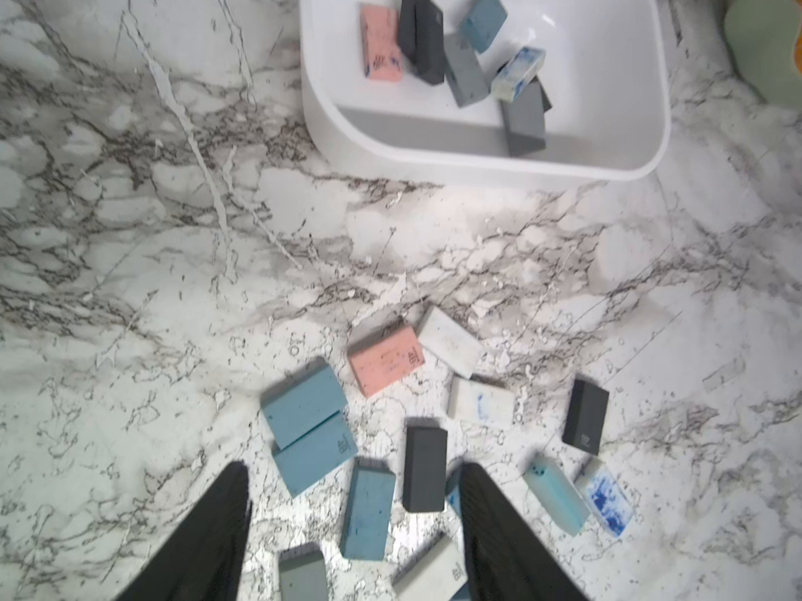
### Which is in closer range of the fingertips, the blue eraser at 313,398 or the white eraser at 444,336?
the blue eraser

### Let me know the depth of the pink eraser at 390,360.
23.1 cm

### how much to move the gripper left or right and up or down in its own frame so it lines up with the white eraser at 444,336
right by 6.1 cm, down by 6.1 cm

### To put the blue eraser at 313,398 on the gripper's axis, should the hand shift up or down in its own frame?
down

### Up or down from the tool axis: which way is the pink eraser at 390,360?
down

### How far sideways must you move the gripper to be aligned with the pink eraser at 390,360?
right by 2.6 cm

